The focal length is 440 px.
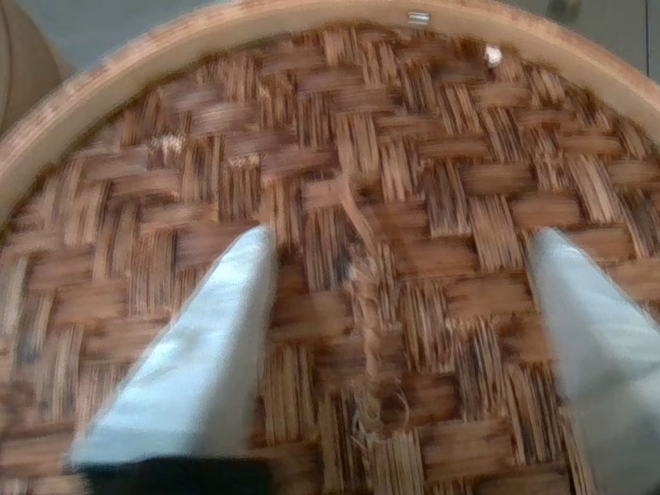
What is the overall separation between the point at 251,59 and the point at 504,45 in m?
0.095

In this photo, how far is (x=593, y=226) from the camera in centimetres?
13.2

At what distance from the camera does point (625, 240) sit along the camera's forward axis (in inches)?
5.09

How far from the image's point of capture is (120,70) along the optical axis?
0.531ft

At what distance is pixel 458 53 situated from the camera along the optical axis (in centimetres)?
16.2

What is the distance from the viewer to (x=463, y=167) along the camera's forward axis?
143 millimetres

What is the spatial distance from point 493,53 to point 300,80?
73mm

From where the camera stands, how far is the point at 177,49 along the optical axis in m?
0.166

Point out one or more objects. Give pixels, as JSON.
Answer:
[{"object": "weave", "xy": [405, 157]}]

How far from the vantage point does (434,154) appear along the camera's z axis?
0.477 feet

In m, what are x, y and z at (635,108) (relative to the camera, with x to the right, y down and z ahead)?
(0.105, -0.048, 0.143)

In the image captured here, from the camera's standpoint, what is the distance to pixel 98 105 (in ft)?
0.533

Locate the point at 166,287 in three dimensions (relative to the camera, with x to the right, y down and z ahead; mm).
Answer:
(-49, 12, 138)

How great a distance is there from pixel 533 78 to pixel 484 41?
0.024 meters

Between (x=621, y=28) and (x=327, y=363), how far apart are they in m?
0.417
